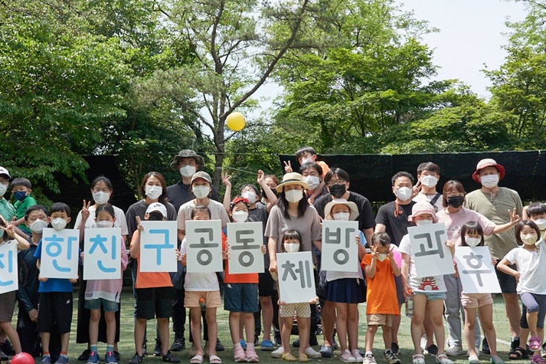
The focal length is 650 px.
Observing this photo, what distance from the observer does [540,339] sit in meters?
6.37

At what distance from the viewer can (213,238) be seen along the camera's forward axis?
5.82 meters

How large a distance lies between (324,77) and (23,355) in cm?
2142

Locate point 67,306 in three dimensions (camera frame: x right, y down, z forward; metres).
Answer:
(-1.78, 1.09, 5.50)

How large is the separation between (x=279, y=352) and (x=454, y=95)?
64.8 feet

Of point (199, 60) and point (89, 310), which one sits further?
point (199, 60)

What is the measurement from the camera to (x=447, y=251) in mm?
5879

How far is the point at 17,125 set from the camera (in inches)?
537

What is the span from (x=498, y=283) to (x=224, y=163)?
50.3 feet

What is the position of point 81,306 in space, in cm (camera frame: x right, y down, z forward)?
(-174, 114, 578)

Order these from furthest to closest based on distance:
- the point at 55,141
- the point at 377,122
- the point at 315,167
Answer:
the point at 377,122 > the point at 55,141 > the point at 315,167

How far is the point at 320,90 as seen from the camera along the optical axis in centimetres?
2567

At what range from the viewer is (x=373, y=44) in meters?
28.4

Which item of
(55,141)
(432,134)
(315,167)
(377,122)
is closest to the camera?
(315,167)

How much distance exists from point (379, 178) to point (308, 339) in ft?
29.6

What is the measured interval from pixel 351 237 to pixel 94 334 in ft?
8.00

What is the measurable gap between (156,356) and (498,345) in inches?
144

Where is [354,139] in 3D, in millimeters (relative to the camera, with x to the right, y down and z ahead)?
(2811, -1498, 23439)

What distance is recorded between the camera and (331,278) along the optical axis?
5940 millimetres

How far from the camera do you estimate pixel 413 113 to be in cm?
2465

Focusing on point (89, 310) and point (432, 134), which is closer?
point (89, 310)

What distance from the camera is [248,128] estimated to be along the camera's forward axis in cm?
2109

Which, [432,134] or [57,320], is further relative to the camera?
[432,134]
